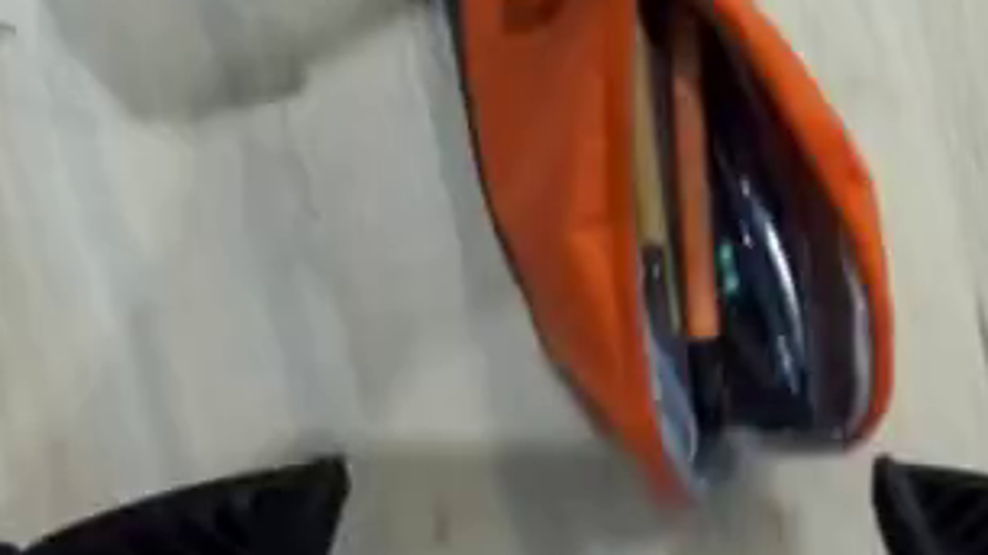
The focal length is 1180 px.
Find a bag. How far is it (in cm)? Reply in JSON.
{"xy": [666, 156], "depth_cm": 38.8}
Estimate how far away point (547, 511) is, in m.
0.417
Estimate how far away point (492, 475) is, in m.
0.413
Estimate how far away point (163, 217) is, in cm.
39.6
